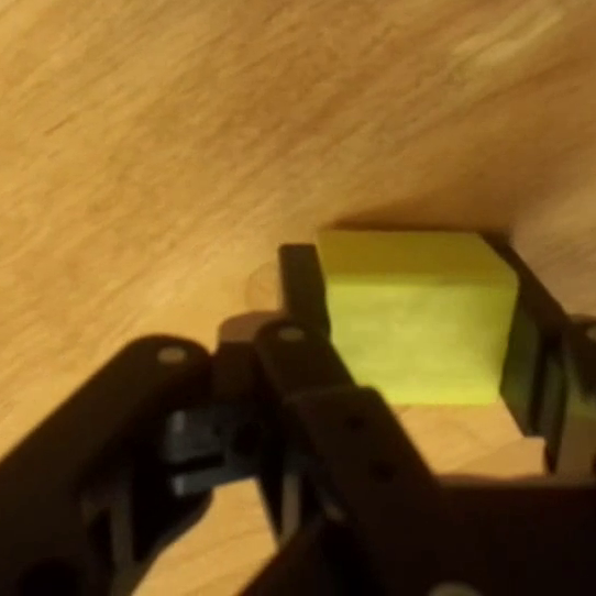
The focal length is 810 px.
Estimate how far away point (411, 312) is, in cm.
14.7
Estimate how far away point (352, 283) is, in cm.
14.7
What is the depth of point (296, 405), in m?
0.101
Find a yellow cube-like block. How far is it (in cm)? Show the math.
Location: (421, 338)
Edges: (416, 405), (418, 231)
Size in pixels = √((418 − 416)² + (405 − 231)²) = 174 px
Actual size ≈ 3.5 cm
Depth = focal length × actual size / size in pixels = 810 × 3.5 / 174 = 16.3 cm
